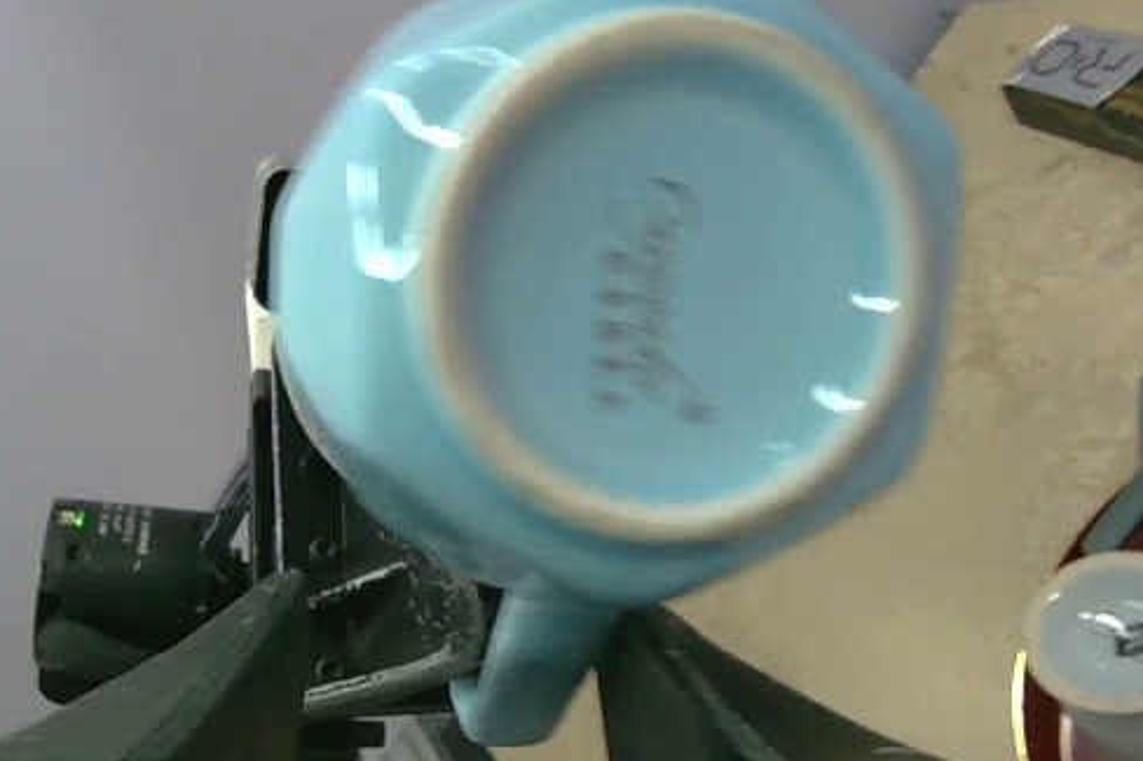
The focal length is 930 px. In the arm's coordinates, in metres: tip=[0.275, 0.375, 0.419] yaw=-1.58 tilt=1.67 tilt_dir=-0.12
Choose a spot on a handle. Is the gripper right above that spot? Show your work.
Handle: pixel (546, 642)
Spot straight below the gripper: (486, 613)
Error right in the image: about 0.018 m
Error up in the image: about -0.021 m
Image right, in the arm's axes = (cos(yaw), sin(yaw)) = (cos(-1.58), sin(-1.58)) = (-0.009, -1.000)
Image up, in the arm's axes = (-sin(yaw), cos(yaw)) = (1.000, -0.009)
Move = error right * image right + error up * image up = 0.018 * (-0.009, -1.000) + (-0.021) * (1.000, -0.009) = (-0.021, -0.018) m
Goal = tip + move = (0.275, 0.375) + (-0.021, -0.018) = (0.254, 0.357) m
Distance to move = sqrt((-0.021)^2 + (-0.018)^2) = 0.028 m
Lined up (within 0.02 m)? 0.028 >= 0.02, so no
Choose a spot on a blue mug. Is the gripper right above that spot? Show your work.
Blue mug: pixel (614, 230)
Spot straight below the gripper: (486, 613)
Error right in the image: about 0.064 m
Error up in the image: about -0.021 m (measured in the arm's xy plane; from this camera angle, the point appears above the landing spot)
Image right, in the arm's axes = (cos(yaw), sin(yaw)) = (cos(-1.58), sin(-1.58)) = (-0.009, -1.000)
Image up, in the arm's axes = (-sin(yaw), cos(yaw)) = (1.000, -0.009)
Move = error right * image right + error up * image up = 0.064 * (-0.009, -1.000) + (-0.021) * (1.000, -0.009) = (-0.022, -0.064) m
Goal = tip + move = (0.275, 0.375) + (-0.022, -0.064) = (0.253, 0.311) m
Distance to move = sqrt((-0.022)^2 + (-0.064)^2) = 0.068 m
Lined up (within 0.02 m)? 0.068 >= 0.02, so no
